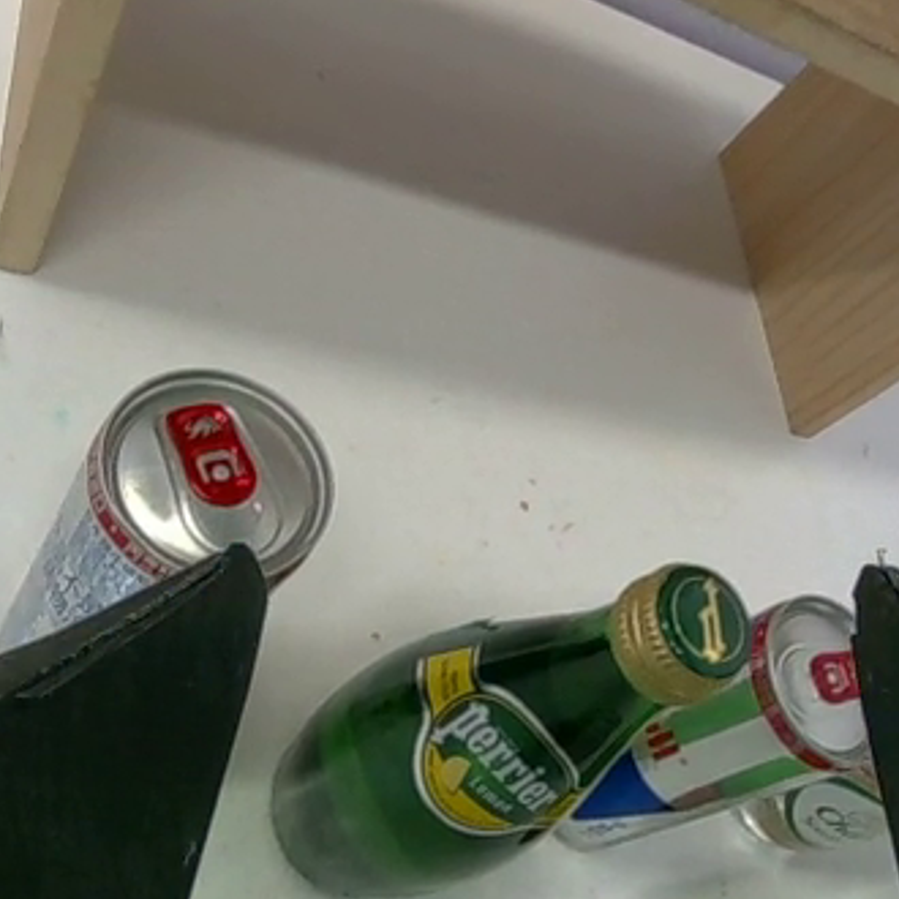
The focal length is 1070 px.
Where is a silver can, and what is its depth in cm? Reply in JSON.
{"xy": [202, 464], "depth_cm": 22.9}
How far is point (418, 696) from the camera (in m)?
0.270
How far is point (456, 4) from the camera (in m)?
0.568
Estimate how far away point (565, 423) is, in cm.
48.0
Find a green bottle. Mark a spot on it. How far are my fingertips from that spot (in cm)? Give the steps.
Where the fingertips would meet: pixel (553, 583), depth ~ 14.9 cm
Green bottle: pixel (445, 755), depth ~ 25.9 cm
Forward = object depth - fingertip depth = 25.9 - 14.9 = 11.0 cm
Right of the fingertips ~ -3.1 cm
Down from the fingertips ~ 5.5 cm
Total distance = sqrt(forward**2 + right**2 + down**2) = sqrt(11.0**2 + (-3.1)**2 + 5.5**2) = 12.7 cm
